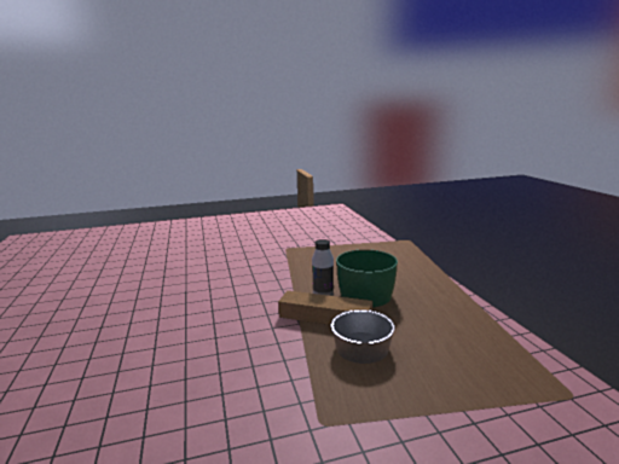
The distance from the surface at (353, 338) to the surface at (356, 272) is 130 mm.
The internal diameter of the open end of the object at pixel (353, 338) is 95 mm.
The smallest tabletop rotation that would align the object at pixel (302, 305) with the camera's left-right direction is 18 deg.
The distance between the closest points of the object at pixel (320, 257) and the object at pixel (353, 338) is 127 mm.
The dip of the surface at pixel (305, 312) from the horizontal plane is 89 deg.
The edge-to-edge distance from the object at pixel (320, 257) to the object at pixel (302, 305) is 40 mm.
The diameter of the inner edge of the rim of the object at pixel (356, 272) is 116 mm.
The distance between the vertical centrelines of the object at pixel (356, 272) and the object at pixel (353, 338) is 185 mm.
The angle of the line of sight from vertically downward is 72 deg.
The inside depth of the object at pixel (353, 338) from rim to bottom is 38 mm.
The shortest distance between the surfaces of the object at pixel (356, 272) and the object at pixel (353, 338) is 78 mm.
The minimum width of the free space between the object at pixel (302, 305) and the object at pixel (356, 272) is 25 mm.
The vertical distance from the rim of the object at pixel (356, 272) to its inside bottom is 70 mm.
